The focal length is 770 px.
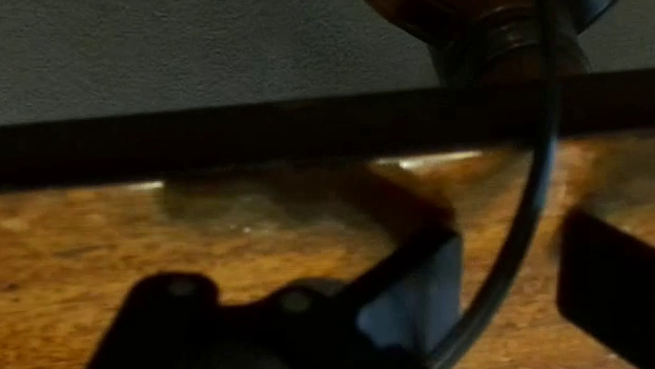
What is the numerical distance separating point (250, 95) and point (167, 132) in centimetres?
88.4

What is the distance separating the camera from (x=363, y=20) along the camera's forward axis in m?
0.960

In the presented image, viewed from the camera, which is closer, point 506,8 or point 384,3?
point 506,8

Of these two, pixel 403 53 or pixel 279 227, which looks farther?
pixel 403 53

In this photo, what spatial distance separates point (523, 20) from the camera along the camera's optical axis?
0.564 metres

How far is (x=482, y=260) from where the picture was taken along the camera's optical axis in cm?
16.2

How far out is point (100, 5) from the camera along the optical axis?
91.7 centimetres

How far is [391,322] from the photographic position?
12.6 cm

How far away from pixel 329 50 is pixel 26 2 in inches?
14.22

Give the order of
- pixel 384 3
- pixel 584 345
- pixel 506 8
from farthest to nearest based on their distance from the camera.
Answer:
pixel 384 3 → pixel 506 8 → pixel 584 345

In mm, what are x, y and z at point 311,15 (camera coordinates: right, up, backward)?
(-19, 209, -947)

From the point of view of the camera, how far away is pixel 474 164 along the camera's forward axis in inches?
5.60

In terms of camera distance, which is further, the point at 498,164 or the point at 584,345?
the point at 584,345

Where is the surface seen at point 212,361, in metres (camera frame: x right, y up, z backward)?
(-0.017, -0.026, -0.116)

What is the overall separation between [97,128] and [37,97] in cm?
91.3

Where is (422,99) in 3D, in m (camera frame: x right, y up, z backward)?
(0.018, 0.016, -0.148)

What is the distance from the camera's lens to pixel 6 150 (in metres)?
0.143

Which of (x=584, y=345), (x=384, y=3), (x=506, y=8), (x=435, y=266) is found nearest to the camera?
(x=435, y=266)

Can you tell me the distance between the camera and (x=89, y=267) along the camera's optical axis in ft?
0.496

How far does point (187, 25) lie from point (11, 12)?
0.658 ft

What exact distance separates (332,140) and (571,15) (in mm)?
512

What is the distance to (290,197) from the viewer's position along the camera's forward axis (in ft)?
0.472

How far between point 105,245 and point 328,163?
0.045 metres
